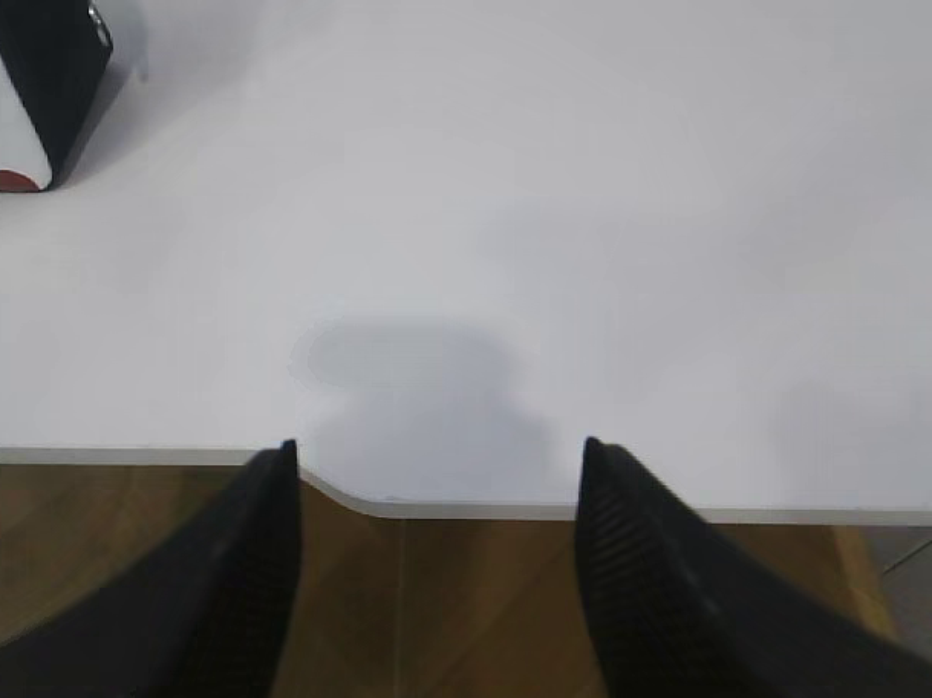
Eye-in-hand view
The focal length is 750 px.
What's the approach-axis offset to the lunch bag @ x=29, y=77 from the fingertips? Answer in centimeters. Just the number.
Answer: 32.1
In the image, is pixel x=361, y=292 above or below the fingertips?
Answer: above
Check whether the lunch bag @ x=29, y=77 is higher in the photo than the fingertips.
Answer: yes
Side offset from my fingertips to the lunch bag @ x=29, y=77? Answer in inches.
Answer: left by 8.1
